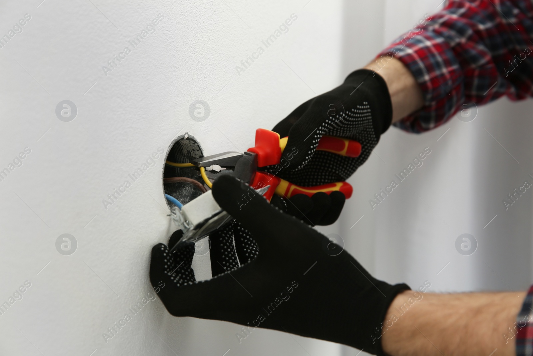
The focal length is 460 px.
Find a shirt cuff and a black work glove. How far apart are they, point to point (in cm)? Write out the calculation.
Shirt cuff: at (428, 77), depth ~ 50.2 cm
Black work glove: at (338, 120), depth ~ 44.8 cm
Offset in the image plane ~ 12.0 cm
Depth offset = 50.2 - 44.8 = 5.4 cm
Straight-line distance = sqrt(offset in the image plane**2 + depth offset**2) = sqrt(12.0**2 + 5.4**2) = 13.2 cm
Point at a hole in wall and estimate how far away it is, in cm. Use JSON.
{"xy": [169, 171], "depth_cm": 43.9}
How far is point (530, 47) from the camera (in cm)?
51.2
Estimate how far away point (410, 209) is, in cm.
66.0
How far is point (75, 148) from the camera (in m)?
0.314
